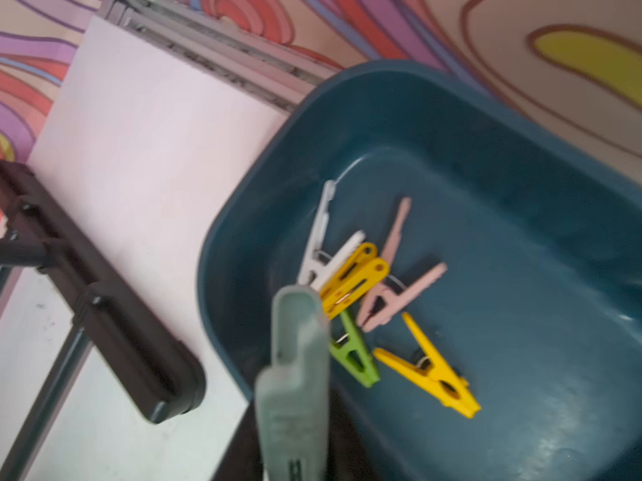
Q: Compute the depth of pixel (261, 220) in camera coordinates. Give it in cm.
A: 17.8
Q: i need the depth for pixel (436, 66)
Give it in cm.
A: 18.7
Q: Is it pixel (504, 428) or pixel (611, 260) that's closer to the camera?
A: pixel (611, 260)
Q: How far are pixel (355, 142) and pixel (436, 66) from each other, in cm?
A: 6.6
